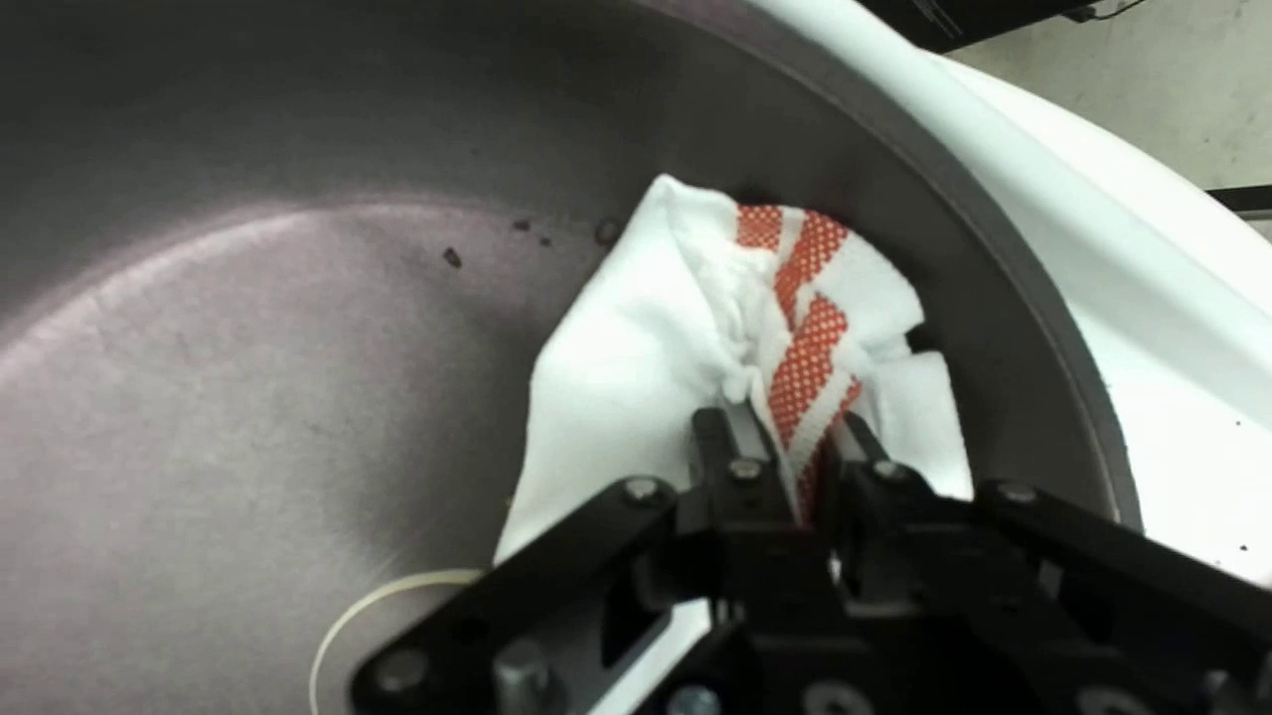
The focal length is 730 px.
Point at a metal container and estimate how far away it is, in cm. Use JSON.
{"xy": [324, 182], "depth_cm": 15.8}
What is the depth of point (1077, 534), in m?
0.113
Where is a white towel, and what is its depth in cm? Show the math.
Pixel: (743, 304)
Opposite edges: (532, 374), (920, 322)
Apparent size = sqrt((920 - 532)^2 + (374 - 322)^2) = 391 px
True size: about 8.6 cm
Depth = focal length * true size / apparent size = 730 * 8.6 / 391 = 16.1 cm
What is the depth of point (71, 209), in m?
0.141
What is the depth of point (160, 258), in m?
0.153
